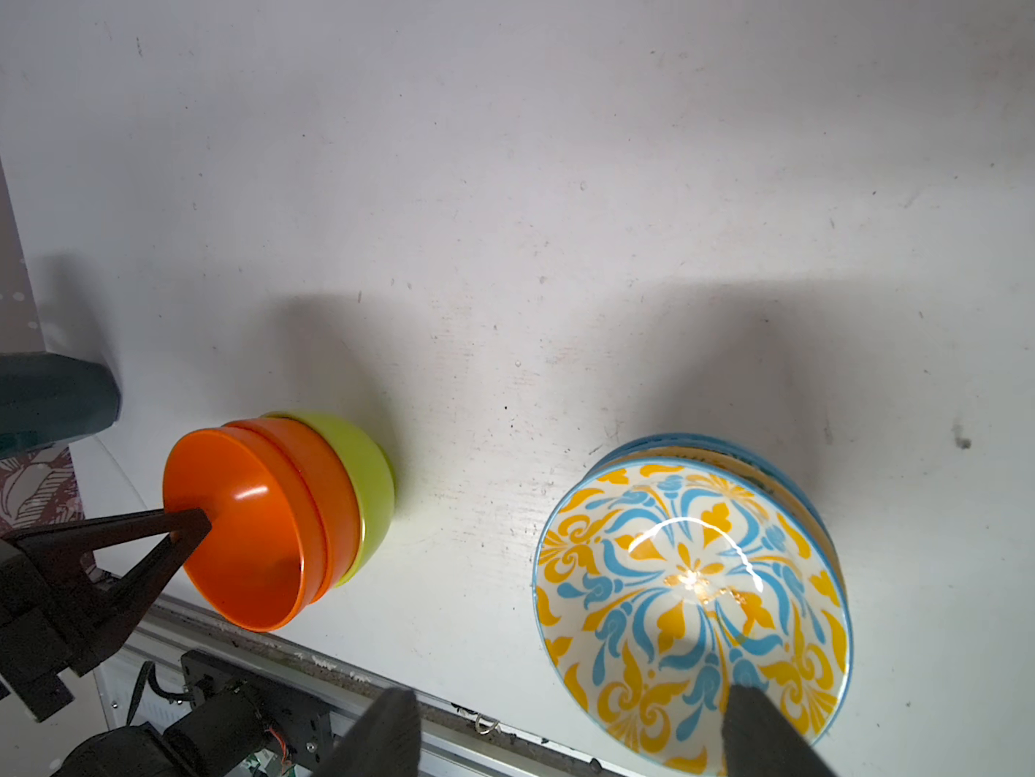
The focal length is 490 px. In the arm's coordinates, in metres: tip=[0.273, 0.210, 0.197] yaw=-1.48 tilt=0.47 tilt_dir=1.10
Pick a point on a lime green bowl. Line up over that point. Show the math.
Lime green bowl: pixel (367, 487)
Where the gripper would land: (692, 493)
Gap right in the image ≈ -0.194 m
Gap up in the image ≈ -0.025 m
Image right, in the arm's axes = (cos(yaw), sin(yaw)) = (cos(-1.48), sin(-1.48)) = (0.091, -0.996)
Image up, in the arm's axes = (-sin(yaw), cos(yaw)) = (0.996, 0.091)
Move = gap right × image right + gap up × image up = -0.194 × (0.091, -0.996) + (-0.025) × (0.996, 0.091) = (-0.043, 0.191) m
Goal = tip + move = (0.273, 0.210) + (-0.043, 0.191) = (0.230, 0.401) m
Distance to move = √((-0.043)² + 0.191²) = 0.196 m
Lined up to begin with (within 0.02 m)? 0.196 ≥ 0.02, so no
